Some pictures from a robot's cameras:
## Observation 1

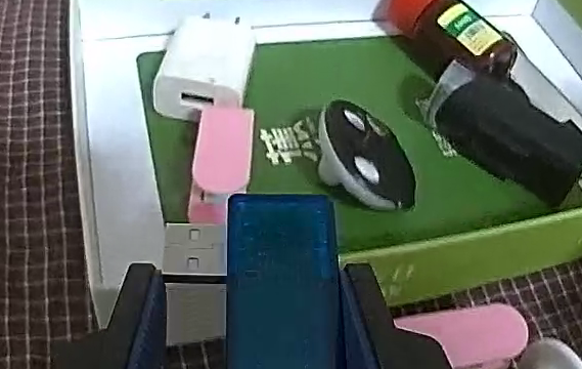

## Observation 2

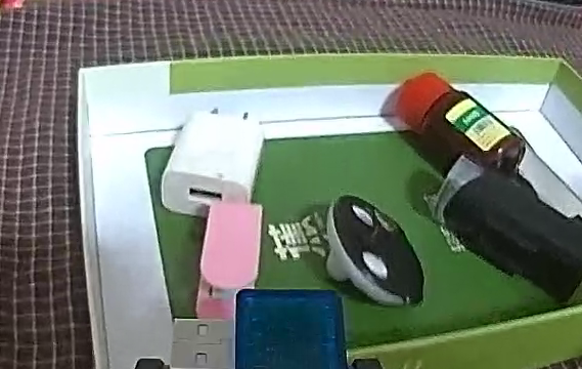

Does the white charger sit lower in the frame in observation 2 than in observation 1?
yes
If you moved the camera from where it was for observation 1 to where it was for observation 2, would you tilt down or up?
up
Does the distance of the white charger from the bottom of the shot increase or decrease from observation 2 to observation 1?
increase
